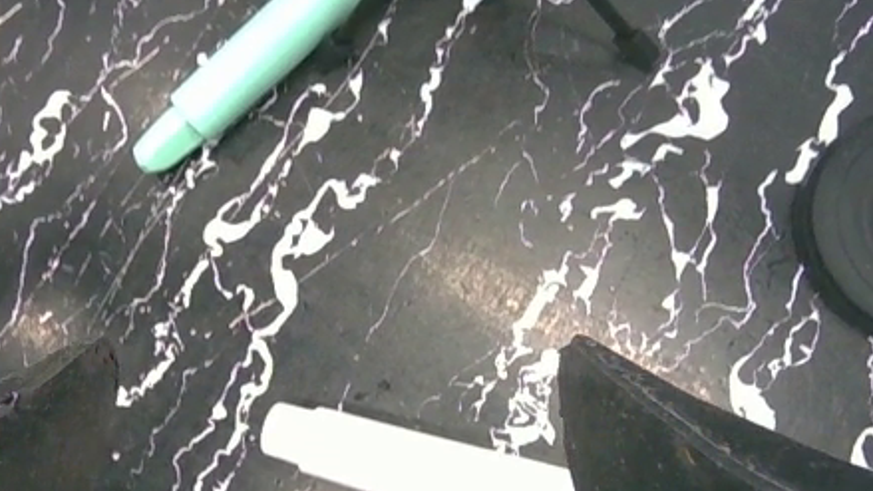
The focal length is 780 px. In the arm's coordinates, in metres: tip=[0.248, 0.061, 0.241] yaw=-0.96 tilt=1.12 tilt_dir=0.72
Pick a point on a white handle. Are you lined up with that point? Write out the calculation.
White handle: at (432, 480)
Spot straight below the gripper: (445, 406)
Error right in the picture ≈ -0.003 m
Error up in the picture ≈ -0.032 m
Picture right, in the arm's axes = (cos(yaw), sin(yaw)) = (cos(-0.96), sin(-0.96)) = (0.574, -0.819)
Picture up, in the arm's axes = (-sin(yaw), cos(yaw)) = (0.819, 0.574)
Move = error right × picture right + error up × picture up = -0.003 × (0.574, -0.819) + (-0.032) × (0.819, 0.574) = (-0.028, -0.016) m
Goal = tip + move = (0.248, 0.061) + (-0.028, -0.016) = (0.220, 0.045) m
Distance to move = √((-0.028)² + (-0.016)²) = 0.032 m
Lined up (within 0.02 m)? 0.032 ≥ 0.02, so no
